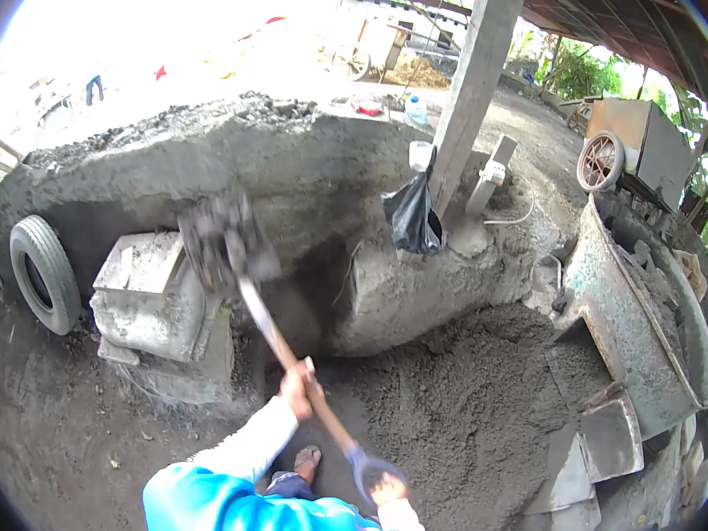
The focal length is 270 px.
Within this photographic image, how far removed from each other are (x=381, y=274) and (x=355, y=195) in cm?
36.9

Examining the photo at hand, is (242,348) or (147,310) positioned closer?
(147,310)

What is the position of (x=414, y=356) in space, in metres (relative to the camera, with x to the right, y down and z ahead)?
(0.316, 0.479, 1.355)

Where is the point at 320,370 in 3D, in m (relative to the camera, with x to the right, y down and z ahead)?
(-0.187, 0.581, 1.425)

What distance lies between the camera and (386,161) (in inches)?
42.18

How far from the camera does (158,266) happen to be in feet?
2.67

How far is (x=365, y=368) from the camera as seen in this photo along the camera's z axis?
1.42m

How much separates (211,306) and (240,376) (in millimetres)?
416

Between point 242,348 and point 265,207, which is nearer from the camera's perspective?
point 265,207

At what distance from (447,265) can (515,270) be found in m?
0.39

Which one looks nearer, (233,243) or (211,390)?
(233,243)

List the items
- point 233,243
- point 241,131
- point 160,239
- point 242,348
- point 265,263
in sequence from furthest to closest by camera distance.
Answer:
point 242,348
point 160,239
point 241,131
point 265,263
point 233,243

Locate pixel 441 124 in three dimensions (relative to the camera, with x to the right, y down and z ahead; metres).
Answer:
(0.258, -0.418, 0.702)

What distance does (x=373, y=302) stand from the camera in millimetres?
1143

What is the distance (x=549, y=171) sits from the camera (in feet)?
4.56

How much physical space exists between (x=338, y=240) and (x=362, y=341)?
1.693 feet

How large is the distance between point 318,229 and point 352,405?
0.95 meters

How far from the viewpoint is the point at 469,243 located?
3.768ft

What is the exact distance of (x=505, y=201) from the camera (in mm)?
1224

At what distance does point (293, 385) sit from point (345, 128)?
2.822 ft

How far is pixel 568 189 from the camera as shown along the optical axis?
1.26m

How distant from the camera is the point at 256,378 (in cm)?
119.9

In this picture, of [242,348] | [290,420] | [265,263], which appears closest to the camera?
[290,420]
